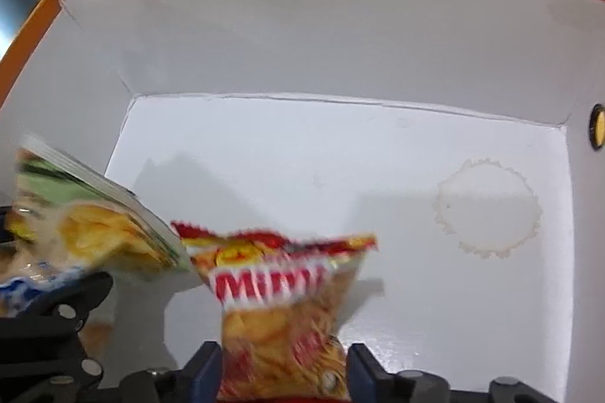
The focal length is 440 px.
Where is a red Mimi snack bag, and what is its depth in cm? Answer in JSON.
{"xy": [286, 323], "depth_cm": 16.0}
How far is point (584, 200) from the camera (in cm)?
18.9
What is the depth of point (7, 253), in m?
0.17
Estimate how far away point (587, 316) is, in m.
0.17
